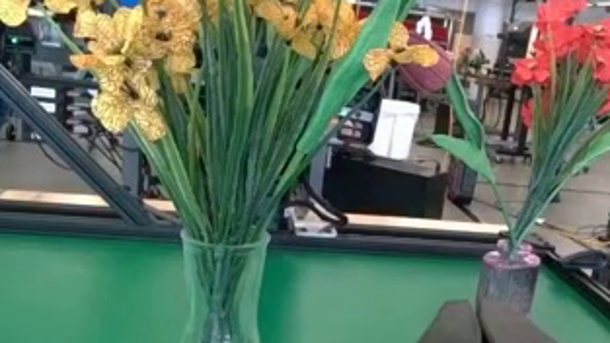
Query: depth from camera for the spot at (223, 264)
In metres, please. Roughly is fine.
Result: About 0.35 metres.
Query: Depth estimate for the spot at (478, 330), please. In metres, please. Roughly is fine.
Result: About 0.09 metres.
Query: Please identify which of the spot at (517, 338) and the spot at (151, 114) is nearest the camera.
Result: The spot at (517, 338).
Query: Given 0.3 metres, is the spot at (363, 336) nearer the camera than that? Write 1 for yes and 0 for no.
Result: 0
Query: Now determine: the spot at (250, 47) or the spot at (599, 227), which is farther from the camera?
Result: The spot at (599, 227).
